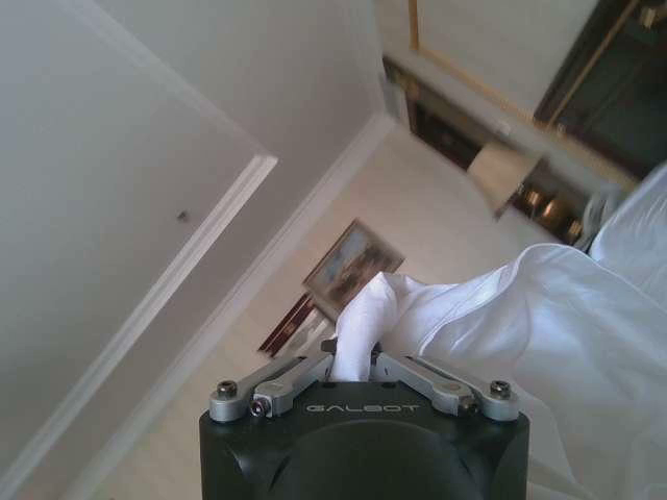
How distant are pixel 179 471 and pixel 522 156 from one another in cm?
399.1

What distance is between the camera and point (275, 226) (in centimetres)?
368.0

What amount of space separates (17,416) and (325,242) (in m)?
2.635

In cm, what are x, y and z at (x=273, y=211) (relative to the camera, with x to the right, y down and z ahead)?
(-46.5, -34.2, 346.5)

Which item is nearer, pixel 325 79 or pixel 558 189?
pixel 558 189

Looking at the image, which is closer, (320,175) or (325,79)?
(325,79)

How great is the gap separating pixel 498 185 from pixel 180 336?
2929mm

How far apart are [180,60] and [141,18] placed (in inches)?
10.45

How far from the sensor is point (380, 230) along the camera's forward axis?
3636 mm

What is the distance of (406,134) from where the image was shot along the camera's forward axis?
3.648 metres

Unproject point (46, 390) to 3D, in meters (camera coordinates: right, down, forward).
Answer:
(-2.001, 0.980, 2.874)

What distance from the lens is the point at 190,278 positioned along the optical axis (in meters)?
3.107

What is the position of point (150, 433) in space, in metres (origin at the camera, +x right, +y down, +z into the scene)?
(-1.759, 1.799, 4.011)

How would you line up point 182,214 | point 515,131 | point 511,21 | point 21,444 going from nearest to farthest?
point 511,21
point 515,131
point 182,214
point 21,444

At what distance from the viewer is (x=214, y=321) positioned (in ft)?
12.899

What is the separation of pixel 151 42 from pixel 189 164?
0.867 meters

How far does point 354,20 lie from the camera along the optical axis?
2412 mm

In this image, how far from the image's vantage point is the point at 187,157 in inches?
93.33

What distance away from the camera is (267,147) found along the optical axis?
274.0 centimetres

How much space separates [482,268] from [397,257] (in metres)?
0.707

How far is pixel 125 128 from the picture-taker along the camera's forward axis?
1.908 metres

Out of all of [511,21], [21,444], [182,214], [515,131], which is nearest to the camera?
[511,21]

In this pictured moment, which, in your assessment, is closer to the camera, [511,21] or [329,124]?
[511,21]
